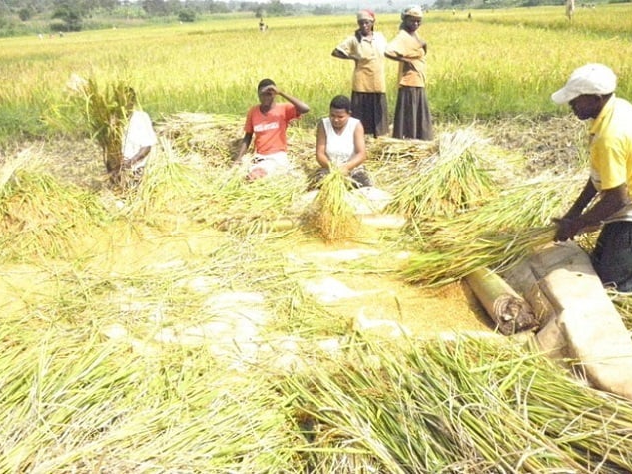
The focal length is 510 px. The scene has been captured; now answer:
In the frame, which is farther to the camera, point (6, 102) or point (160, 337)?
point (6, 102)

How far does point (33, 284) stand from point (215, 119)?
2.82m

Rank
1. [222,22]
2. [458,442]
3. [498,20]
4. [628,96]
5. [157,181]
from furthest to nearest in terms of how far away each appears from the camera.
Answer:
[222,22], [498,20], [628,96], [157,181], [458,442]

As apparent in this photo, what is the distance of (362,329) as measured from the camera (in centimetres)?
269

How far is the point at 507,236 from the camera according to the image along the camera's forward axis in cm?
299

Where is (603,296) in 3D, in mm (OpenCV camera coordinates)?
(1342, 280, 2393)

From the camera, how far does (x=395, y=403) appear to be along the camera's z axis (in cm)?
192

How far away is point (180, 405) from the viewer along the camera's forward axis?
6.76 ft

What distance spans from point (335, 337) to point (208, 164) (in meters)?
2.90

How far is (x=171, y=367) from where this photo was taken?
2.37m

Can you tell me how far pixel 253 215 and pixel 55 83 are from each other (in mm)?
7472

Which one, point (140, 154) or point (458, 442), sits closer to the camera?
point (458, 442)

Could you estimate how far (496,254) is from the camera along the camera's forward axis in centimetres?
294

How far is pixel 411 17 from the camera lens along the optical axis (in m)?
5.07

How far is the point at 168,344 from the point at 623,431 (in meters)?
2.01

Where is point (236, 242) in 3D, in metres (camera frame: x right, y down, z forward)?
(-0.58, 0.04, 3.68)

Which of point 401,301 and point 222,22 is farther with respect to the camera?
point 222,22

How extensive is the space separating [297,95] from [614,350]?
627 cm

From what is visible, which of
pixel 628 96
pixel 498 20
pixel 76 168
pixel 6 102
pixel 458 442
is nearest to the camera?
pixel 458 442

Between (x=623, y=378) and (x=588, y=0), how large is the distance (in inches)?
2572

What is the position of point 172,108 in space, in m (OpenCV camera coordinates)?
(-2.12, -1.90, 7.51)

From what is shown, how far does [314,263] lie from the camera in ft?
11.1

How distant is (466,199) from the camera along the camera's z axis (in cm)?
379
